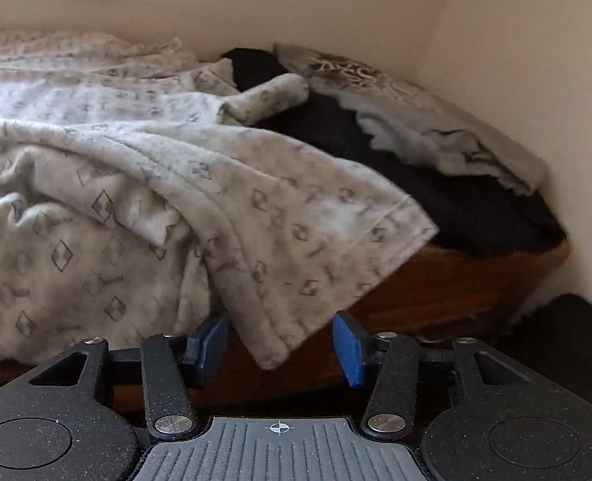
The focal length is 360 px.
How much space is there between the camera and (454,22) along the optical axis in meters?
0.516

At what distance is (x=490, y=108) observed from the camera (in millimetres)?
483

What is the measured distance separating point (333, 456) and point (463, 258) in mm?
251

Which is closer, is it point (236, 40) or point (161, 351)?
point (161, 351)

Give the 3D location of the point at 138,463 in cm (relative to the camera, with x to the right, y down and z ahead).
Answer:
(-2.5, 3.6, 4.7)

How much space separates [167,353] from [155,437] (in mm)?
31

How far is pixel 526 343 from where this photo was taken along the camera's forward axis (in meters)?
0.349

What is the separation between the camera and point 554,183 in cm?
39.3

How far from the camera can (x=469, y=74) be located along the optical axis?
50.8 centimetres

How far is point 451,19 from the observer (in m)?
0.519

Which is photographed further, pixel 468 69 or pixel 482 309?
pixel 468 69

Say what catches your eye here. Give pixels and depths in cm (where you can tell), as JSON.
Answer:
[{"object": "wooden table", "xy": [443, 287], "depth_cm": 28.7}, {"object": "shirt", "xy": [90, 180]}]

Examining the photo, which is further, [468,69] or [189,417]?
[468,69]

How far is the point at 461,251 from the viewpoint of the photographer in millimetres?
264

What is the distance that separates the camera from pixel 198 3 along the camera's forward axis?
430 millimetres

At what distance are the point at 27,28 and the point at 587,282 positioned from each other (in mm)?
835

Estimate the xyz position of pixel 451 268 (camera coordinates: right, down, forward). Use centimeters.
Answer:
(12.3, 2.2, 27.1)

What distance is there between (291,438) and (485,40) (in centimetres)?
62.5
